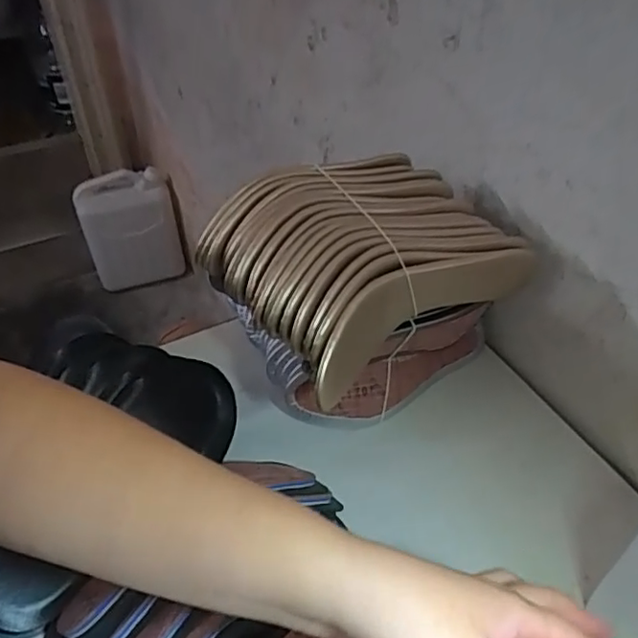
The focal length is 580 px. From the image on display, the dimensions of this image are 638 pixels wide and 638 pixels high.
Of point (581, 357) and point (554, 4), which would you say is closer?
point (554, 4)

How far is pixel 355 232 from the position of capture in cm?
45.6

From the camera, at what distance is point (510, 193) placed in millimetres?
526

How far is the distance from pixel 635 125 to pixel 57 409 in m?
0.412

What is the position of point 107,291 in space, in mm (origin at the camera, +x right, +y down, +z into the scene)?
(-681, -88, 1911)

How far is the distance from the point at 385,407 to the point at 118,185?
1375 mm

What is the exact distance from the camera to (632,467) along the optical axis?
0.514m

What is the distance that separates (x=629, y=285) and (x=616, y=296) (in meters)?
0.019

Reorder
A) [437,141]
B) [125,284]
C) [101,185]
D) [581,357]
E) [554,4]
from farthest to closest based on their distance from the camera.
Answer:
[125,284] → [101,185] → [437,141] → [581,357] → [554,4]

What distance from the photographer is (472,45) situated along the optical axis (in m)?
0.515

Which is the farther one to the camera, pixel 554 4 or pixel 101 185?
pixel 101 185

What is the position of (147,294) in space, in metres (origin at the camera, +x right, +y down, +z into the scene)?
(-0.555, -0.078, 1.911)

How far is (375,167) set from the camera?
0.543 meters

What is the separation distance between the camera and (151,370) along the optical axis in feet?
1.684

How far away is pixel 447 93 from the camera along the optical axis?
1.854ft

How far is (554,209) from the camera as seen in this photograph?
48.7 centimetres

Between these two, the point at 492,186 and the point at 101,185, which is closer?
the point at 492,186

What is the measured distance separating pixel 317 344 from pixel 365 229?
0.342ft

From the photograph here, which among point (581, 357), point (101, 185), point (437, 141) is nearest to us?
point (581, 357)

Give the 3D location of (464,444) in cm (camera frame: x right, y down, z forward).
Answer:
(13.7, 11.9, 54.6)

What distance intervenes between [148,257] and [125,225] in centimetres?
12.5

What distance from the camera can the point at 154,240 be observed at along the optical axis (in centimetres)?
171.0

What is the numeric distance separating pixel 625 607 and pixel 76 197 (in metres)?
1.664
